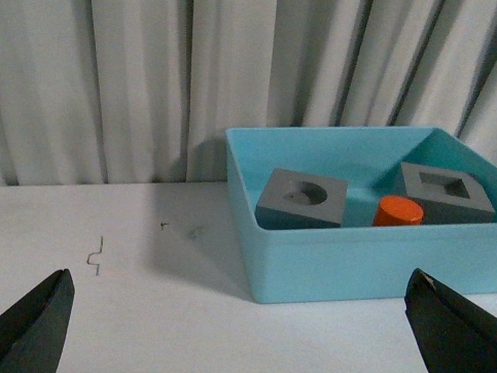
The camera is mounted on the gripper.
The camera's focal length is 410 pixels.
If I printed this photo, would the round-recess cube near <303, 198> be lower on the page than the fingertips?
no
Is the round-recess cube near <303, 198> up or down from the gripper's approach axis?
down
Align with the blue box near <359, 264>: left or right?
right
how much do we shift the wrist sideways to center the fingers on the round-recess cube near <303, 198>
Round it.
12 cm to the right
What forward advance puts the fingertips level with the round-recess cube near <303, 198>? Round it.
33 cm
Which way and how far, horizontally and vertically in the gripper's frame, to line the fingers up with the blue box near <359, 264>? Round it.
15 cm to the right, 20 cm down
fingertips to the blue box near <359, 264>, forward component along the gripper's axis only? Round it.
23 cm
